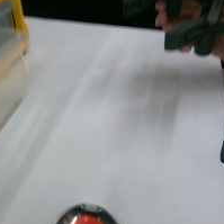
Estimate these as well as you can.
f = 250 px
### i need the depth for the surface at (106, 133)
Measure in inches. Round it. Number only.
12

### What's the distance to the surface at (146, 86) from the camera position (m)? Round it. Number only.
0.38

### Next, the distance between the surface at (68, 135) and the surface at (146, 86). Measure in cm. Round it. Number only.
15

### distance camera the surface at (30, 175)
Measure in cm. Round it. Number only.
26

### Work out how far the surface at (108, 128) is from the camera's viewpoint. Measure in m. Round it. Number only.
0.31

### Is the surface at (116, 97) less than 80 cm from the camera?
yes

